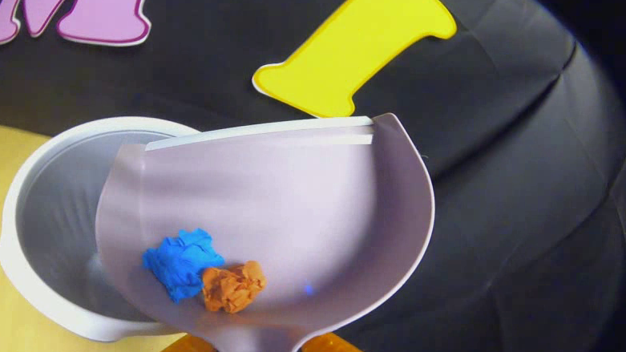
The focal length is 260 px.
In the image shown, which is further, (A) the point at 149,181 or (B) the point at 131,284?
(A) the point at 149,181

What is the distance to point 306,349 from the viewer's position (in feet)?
0.308

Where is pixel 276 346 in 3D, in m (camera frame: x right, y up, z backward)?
(-0.012, -0.088, -0.092)

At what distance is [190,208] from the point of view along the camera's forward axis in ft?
0.534

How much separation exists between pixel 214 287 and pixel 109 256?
0.070 metres

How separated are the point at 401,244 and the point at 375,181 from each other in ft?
0.180

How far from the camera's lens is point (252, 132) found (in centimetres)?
18.0

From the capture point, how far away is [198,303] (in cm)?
12.7

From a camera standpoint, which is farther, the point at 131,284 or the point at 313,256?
the point at 313,256

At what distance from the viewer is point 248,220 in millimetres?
163

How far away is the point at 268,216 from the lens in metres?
0.165

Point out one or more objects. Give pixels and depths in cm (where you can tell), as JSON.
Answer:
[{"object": "crumpled orange paper ball", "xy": [232, 287], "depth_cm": 12.7}, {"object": "pale lilac plastic dustpan", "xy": [271, 210], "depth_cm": 16.7}, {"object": "round white plastic garbage bin", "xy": [18, 266]}, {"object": "crumpled blue paper ball", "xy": [179, 262], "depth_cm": 13.5}]

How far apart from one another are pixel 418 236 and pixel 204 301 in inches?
5.18

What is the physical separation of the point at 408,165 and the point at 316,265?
0.306 feet

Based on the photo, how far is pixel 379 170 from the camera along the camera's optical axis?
0.177 metres

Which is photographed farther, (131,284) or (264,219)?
(264,219)

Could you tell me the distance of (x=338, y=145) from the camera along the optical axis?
0.601ft

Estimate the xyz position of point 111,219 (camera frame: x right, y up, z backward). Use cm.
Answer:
(-13.1, -2.9, -12.8)
